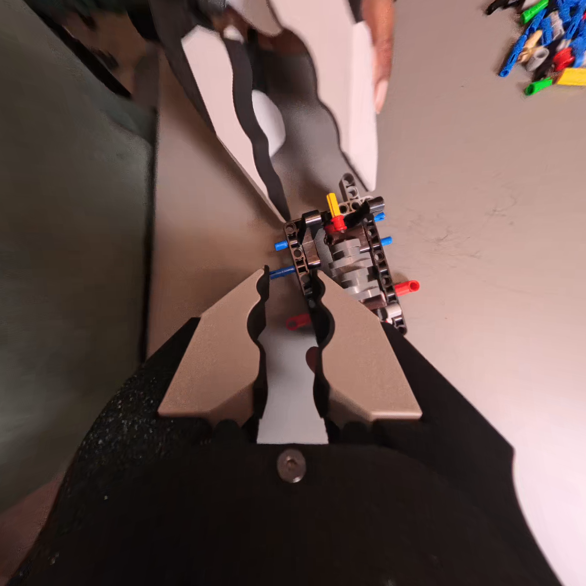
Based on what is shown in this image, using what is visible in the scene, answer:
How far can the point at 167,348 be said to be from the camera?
8.1 cm

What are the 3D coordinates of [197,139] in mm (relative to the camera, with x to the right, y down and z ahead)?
(-85, -137, 218)

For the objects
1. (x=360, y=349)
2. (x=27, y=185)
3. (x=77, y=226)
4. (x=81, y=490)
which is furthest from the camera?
(x=77, y=226)

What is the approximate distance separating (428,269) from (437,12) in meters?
0.19

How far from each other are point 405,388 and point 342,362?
0.061 ft

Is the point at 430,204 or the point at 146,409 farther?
the point at 430,204

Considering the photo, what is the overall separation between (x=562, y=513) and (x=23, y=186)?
1.112 ft

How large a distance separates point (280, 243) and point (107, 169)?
13.8cm

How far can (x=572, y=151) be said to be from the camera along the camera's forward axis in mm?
147

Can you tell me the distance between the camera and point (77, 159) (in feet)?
0.52

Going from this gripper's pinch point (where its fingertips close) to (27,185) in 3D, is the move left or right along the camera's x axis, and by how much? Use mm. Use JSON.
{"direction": "left", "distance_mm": 146}

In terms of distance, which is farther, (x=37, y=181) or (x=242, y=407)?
(x=37, y=181)

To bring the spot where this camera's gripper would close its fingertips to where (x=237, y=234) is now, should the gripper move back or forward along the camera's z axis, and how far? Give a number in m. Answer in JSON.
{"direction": "forward", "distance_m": 0.046}

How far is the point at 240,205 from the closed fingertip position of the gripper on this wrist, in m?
0.09

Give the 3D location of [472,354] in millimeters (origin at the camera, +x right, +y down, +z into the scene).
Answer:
(109, 38, 149)

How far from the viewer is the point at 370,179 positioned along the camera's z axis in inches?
5.07

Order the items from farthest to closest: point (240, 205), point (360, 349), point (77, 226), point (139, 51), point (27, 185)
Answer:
point (139, 51), point (240, 205), point (77, 226), point (27, 185), point (360, 349)

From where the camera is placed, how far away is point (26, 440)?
0.15m

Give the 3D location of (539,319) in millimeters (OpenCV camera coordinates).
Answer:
(143, 15, 143)

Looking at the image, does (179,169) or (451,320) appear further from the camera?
(179,169)

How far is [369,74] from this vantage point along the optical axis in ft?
0.34

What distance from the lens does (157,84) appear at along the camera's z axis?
23.8 centimetres

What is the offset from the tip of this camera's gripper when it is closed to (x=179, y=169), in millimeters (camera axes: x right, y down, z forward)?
(-101, -96, 67)

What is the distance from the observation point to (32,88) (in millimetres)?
139

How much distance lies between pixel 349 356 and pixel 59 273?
0.18 m

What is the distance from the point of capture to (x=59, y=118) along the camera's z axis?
15.0cm

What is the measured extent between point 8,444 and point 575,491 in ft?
1.02
